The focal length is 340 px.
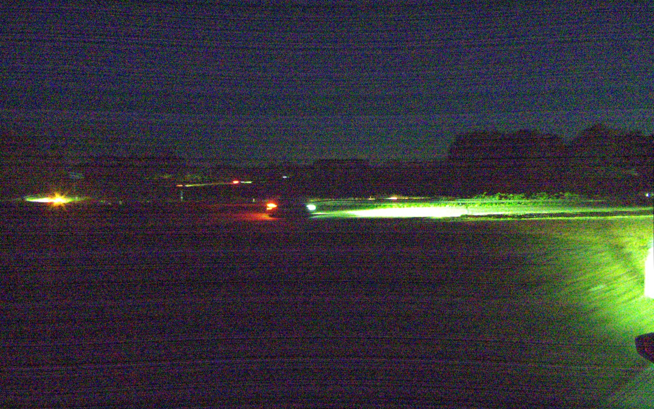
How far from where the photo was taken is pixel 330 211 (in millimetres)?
37234

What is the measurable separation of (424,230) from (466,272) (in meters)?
13.2

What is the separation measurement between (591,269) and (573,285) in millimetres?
2339

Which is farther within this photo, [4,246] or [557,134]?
[557,134]

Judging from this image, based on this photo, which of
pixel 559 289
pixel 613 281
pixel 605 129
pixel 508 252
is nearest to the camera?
pixel 559 289

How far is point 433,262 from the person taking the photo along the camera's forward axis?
31.3ft

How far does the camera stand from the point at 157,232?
2109 centimetres

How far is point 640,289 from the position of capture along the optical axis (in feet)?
20.7

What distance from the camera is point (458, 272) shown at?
781 cm

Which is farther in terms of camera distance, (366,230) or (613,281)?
(366,230)

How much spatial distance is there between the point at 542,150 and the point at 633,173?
17.4 meters

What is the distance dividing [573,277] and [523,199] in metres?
45.8

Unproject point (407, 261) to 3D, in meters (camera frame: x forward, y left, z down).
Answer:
(9.86, -2.28, 1.54)

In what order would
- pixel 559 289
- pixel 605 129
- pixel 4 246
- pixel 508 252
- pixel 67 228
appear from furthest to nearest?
pixel 605 129
pixel 67 228
pixel 4 246
pixel 508 252
pixel 559 289

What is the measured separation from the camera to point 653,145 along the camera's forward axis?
7656 centimetres

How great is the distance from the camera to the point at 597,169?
69.6m

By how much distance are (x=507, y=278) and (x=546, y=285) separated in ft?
2.35

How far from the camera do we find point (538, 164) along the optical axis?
7481cm

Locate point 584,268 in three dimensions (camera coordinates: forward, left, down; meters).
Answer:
(8.50, -6.47, 1.50)

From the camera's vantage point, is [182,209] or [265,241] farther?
[182,209]

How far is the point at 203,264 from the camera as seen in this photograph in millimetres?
10001

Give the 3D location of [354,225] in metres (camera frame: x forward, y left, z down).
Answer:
(23.71, -1.80, 1.24)

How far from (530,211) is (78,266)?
1462 inches
